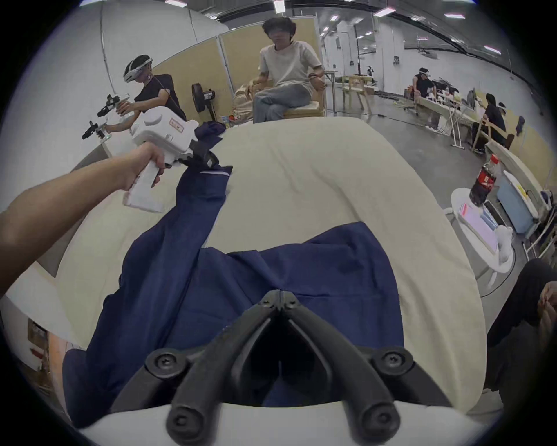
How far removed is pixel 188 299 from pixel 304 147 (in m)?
0.512

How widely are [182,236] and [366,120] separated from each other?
285.4cm

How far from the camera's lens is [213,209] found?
347 mm

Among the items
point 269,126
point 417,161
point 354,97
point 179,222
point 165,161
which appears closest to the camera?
point 165,161

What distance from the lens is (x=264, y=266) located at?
22.4 centimetres

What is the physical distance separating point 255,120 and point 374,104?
12.571ft

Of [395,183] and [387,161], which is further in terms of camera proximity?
[387,161]

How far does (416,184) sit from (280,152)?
1.319 ft

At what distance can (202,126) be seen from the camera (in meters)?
0.680

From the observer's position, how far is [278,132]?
25.18 inches

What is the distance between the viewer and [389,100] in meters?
3.529

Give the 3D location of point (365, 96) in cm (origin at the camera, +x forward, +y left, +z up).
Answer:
(203.1, -149.4, 217.8)

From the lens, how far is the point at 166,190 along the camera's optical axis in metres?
0.488

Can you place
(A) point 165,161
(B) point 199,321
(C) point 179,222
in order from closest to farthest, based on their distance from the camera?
(B) point 199,321 < (A) point 165,161 < (C) point 179,222

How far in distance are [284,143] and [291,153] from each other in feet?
0.328

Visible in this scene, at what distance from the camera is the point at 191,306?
198 mm

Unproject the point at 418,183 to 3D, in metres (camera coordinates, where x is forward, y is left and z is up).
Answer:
(0.314, -0.355, 0.101)

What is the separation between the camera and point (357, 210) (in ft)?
0.946

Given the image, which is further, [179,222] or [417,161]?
[417,161]

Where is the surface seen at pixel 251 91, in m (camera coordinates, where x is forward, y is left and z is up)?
(1.023, 0.216, 1.044)

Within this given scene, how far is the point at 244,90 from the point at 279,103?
2.351ft

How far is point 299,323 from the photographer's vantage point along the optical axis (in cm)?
7.2

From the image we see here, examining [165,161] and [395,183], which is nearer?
[165,161]
